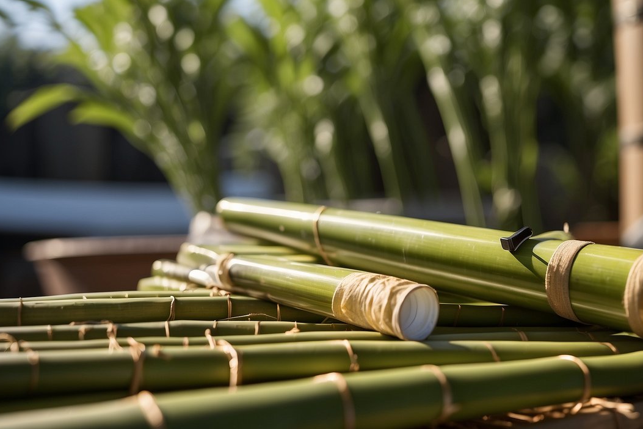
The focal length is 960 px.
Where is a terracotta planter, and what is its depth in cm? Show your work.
Pixel: (98, 261)
Opposite edges: (35, 269), (176, 252)
Size in the image = √((176 − 35)² + (269 − 252)²) = 142 px
Real size ≈ 28.8 cm
Distance from the camera = focal length × real size / size in the image = 960 × 28.8 / 142 = 194.7 cm
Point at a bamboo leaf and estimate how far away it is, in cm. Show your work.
Pixel: (43, 102)
Opposite edges: (6, 120), (77, 87)
Size in the image = √((77 − 6)² + (120 − 87)²) = 78 px
Real size ≈ 18.8 cm
Distance from the camera = focal length × real size / size in the image = 960 × 18.8 / 78 = 231.4 cm
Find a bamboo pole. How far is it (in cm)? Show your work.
Pixel: (335, 293)
Opposite edges: (193, 271), (437, 315)
Size in the image = √((437 − 193)² + (315 − 271)²) = 248 px
Real size ≈ 22.1 cm
Distance from the camera = focal length × real size / size in the image = 960 × 22.1 / 248 = 85.5 cm
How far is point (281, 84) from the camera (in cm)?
247.6
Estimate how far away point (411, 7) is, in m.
2.13
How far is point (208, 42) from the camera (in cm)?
239.9
